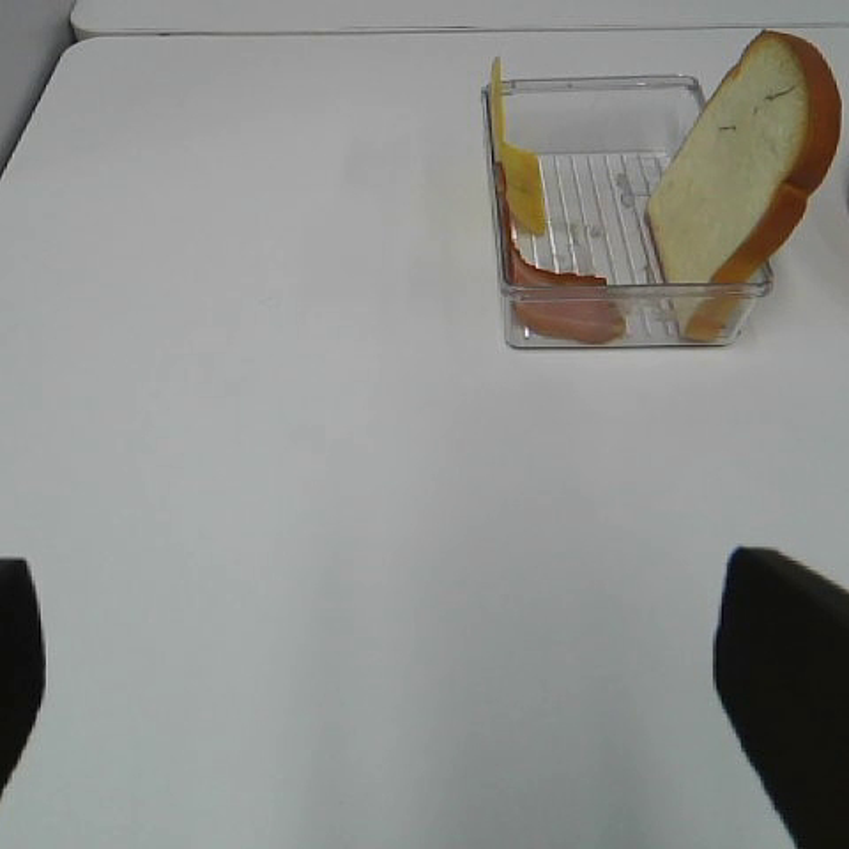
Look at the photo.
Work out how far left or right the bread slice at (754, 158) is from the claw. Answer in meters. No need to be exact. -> right 0.19
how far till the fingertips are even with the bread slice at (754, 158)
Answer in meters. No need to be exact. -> 0.33
